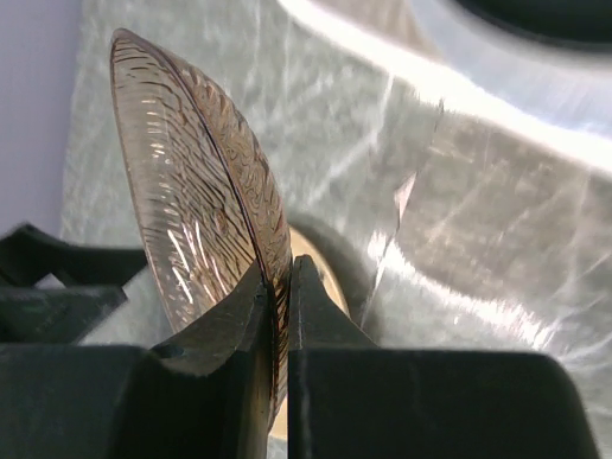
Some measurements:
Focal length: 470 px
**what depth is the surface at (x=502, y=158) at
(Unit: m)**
It's 0.222 m away.

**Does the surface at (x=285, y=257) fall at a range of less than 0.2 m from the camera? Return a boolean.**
True

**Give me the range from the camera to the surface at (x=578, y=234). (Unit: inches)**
Maybe 8.0 in.

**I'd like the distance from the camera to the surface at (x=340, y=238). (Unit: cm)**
Approximately 29.6 cm.

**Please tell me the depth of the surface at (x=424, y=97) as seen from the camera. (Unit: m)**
I'd estimate 0.247 m.

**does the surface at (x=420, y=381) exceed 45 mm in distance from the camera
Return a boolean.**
False

